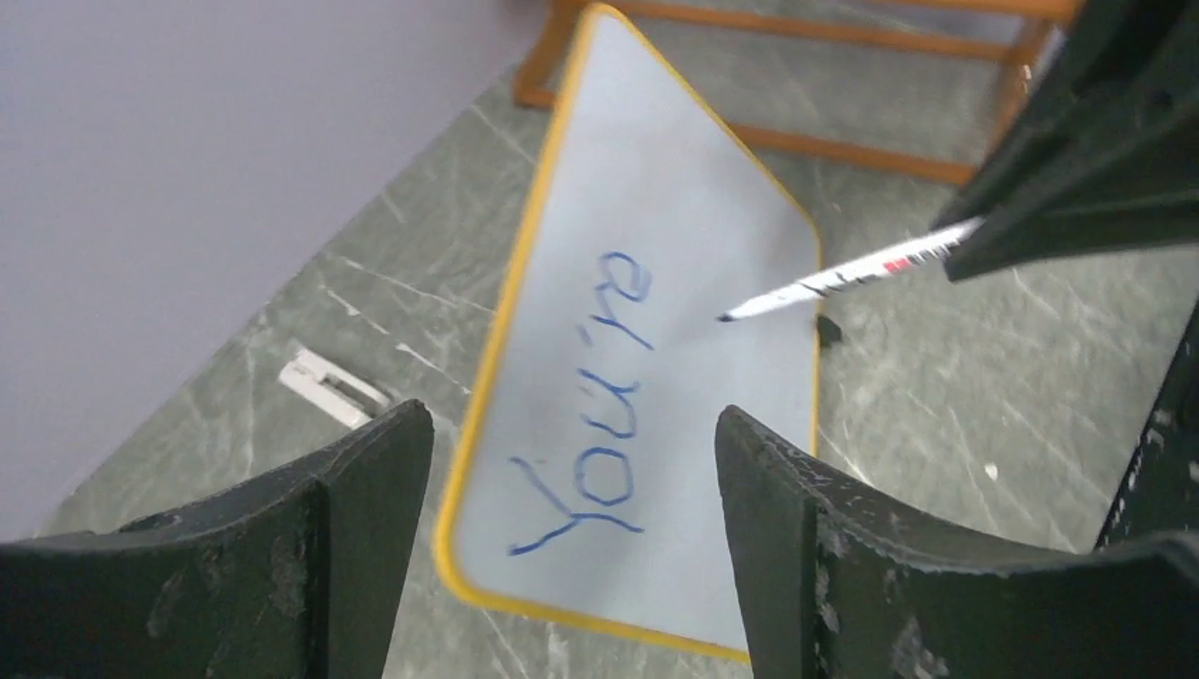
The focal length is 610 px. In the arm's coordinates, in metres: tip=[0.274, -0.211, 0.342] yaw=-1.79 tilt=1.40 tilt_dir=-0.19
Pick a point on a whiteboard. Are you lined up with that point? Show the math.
Whiteboard: pixel (668, 232)
Going straight down, the gripper lands at: (643, 549)
Offset right in the picture ≈ 0.021 m
Offset up in the picture ≈ 0.180 m
Picture right, in the arm's axes = (cos(yaw), sin(yaw)) = (cos(-1.79), sin(-1.79)) = (-0.217, -0.976)
Picture up, in the arm's axes = (-sin(yaw), cos(yaw)) = (0.976, -0.217)
Move = offset right × picture right + offset up × picture up = 0.021 × (-0.217, -0.976) + 0.180 × (0.976, -0.217) = (0.171, -0.060) m
Target = tip + move = (0.274, -0.211) + (0.171, -0.060) = (0.445, -0.271) m
Distance to move = √(0.171² + (-0.060)²) = 0.181 m
Lined up (within 0.02 m)? 0.181 ≥ 0.02, so no
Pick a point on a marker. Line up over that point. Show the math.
Marker: pixel (922, 251)
Going straight down, the gripper lands at: (643, 549)
Offset right in the picture ≈ 0.117 m
Offset up in the picture ≈ 0.081 m
Picture right, in the arm's axes = (cos(yaw), sin(yaw)) = (cos(-1.79), sin(-1.79)) = (-0.217, -0.976)
Picture up, in the arm's axes = (-sin(yaw), cos(yaw)) = (0.976, -0.217)
Move = offset right × picture right + offset up × picture up = 0.117 × (-0.217, -0.976) + 0.081 × (0.976, -0.217) = (0.054, -0.132) m
Target = tip + move = (0.274, -0.211) + (0.054, -0.132) = (0.328, -0.343) m
Distance to move = √(0.054² + (-0.132)²) = 0.143 m
Already lined up (within 0.02 m)? 0.143 ≥ 0.02, so no
